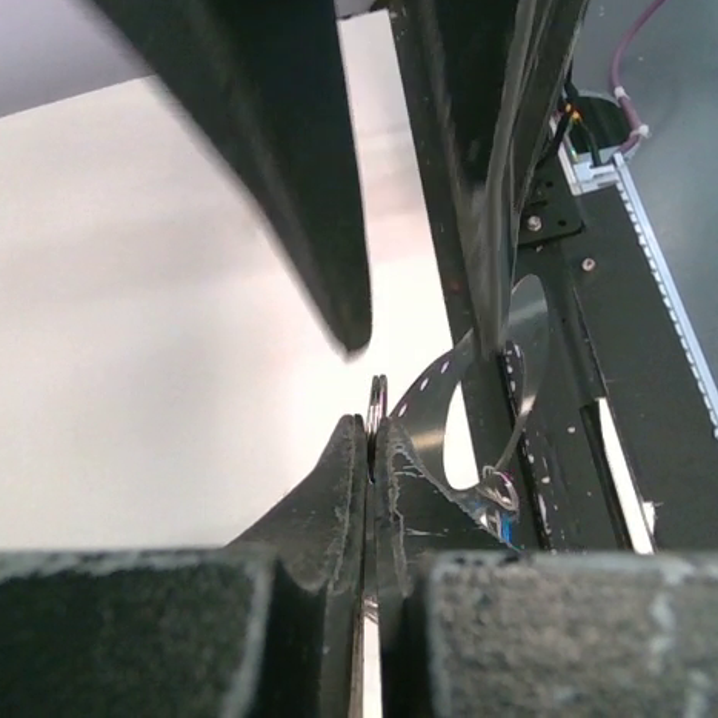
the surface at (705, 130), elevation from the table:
0.0 cm
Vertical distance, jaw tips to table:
29.3 cm
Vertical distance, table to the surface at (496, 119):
35.6 cm
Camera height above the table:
42.9 cm
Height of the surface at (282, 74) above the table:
36.3 cm
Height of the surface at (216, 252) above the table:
0.0 cm
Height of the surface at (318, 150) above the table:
34.8 cm
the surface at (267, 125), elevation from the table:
36.0 cm
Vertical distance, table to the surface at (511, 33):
36.7 cm
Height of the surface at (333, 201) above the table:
33.8 cm
